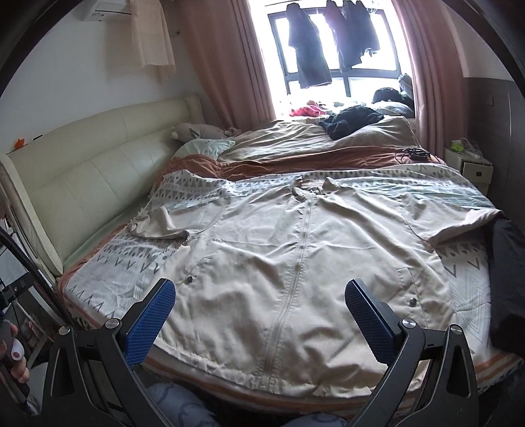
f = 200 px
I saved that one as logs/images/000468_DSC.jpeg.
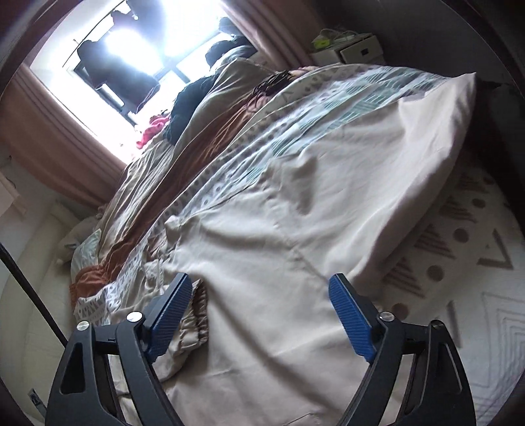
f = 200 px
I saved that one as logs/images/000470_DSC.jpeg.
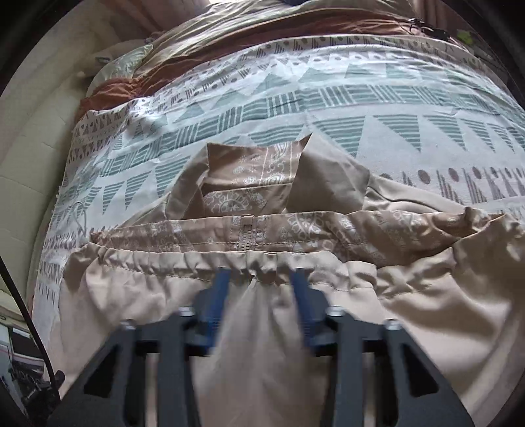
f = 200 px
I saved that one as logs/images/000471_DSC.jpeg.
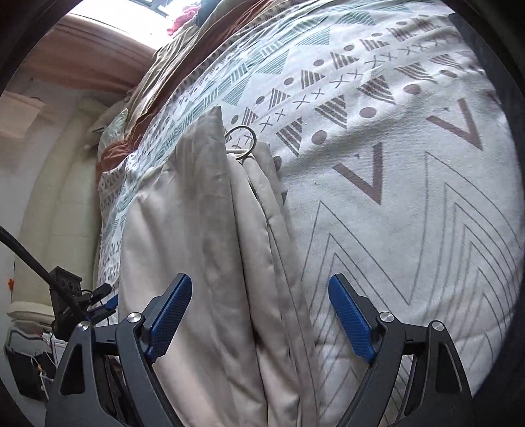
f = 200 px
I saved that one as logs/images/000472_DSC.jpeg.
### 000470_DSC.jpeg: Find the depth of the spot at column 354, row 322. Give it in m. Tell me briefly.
About 0.074 meters.

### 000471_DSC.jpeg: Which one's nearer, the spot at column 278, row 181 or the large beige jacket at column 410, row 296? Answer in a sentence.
The closer one is the large beige jacket at column 410, row 296.

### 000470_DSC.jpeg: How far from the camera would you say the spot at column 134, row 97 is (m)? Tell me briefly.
Depth: 1.262 meters.

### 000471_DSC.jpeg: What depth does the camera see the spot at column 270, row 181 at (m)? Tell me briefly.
It's about 0.188 meters away.

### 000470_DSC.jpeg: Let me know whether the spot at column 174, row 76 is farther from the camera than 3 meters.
Nope

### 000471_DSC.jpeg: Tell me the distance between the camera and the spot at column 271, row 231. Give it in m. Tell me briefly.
It's 0.156 meters away.

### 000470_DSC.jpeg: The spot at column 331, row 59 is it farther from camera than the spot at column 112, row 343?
Yep

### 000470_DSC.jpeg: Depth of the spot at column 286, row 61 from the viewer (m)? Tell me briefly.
Roughly 1.026 meters.

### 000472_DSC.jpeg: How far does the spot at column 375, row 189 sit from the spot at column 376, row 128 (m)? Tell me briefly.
Estimated: 0.052 meters.

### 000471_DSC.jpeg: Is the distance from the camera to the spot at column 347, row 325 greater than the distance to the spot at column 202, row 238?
Nope

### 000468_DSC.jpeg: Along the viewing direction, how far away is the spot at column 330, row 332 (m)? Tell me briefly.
Around 0.272 meters.

